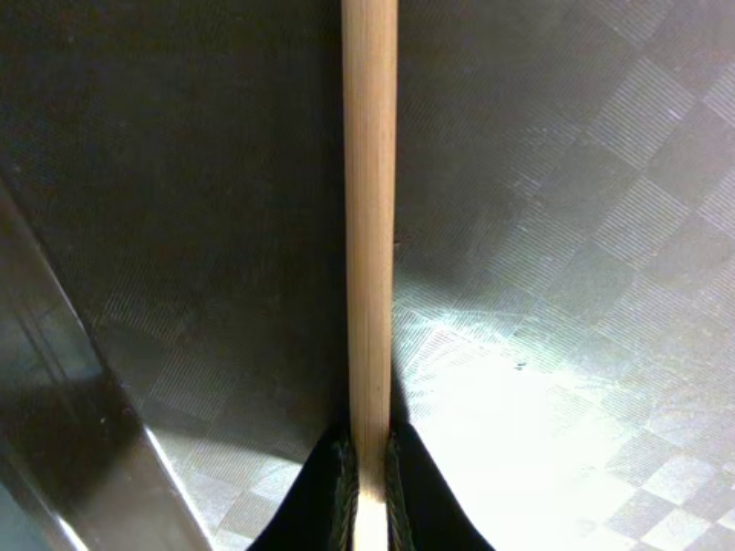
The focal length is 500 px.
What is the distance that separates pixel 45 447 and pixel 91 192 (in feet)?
0.16

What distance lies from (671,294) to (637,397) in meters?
0.02

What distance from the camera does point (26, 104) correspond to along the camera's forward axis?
0.07 meters

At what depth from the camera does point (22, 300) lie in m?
0.08

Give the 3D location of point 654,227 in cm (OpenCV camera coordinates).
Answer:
(4.6, -0.8, 8.0)

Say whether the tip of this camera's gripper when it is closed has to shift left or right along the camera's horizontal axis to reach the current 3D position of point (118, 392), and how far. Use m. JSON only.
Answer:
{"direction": "left", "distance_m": 0.040}

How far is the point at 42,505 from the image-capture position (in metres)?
0.09

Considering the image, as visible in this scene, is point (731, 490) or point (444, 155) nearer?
point (444, 155)

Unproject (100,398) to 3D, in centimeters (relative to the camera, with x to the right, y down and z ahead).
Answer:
(-4.7, 2.1, 8.5)

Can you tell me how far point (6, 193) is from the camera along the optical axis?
70 mm

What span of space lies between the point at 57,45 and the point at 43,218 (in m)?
0.02

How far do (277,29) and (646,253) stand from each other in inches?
2.62

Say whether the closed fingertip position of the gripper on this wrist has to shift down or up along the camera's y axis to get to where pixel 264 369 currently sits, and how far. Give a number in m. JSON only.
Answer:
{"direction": "up", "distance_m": 0.018}

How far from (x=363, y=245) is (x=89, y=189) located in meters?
0.04

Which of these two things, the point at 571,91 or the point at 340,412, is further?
the point at 340,412

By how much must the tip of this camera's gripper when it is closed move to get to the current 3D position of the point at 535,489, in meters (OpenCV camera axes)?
(0.038, 0.011, 0.008)

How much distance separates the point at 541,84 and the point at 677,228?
0.112ft

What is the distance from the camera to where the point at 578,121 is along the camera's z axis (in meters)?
0.07

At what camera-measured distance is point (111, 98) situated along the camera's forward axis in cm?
6.6

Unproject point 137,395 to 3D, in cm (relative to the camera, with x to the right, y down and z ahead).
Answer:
(-4.0, 2.1, 8.6)

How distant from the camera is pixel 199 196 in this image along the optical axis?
72 mm

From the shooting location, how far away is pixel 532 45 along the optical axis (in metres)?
0.07

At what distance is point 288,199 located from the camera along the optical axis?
73 mm

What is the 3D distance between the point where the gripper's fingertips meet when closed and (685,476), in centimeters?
7.2

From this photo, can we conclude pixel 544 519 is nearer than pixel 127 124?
No
